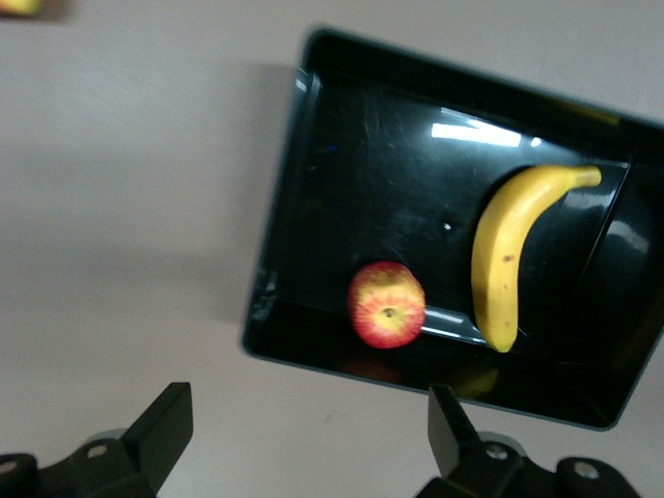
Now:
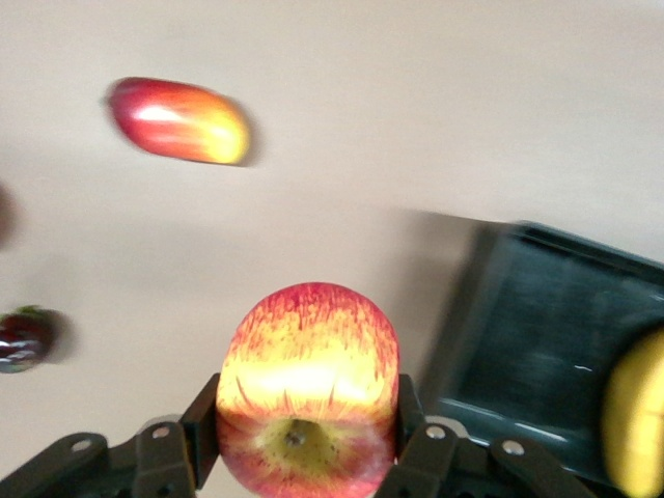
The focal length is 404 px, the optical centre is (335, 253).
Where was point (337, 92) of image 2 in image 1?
out of view
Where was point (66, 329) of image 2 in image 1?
out of view
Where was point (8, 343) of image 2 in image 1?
out of view
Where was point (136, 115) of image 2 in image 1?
out of view
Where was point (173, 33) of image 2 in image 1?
out of view
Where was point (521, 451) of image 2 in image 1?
on the gripper
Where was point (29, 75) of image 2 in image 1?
out of view
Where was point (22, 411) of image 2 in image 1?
out of view
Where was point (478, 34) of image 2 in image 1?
out of view
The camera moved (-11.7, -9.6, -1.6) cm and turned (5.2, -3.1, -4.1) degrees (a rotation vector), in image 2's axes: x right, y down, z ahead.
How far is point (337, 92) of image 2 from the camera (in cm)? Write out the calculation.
Same point in image 1: out of view, so can't triangulate
Estimated depth ≈ 36.5 cm
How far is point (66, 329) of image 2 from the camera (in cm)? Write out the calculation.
Same point in image 1: out of view, so can't triangulate
Estimated depth ≈ 42.6 cm
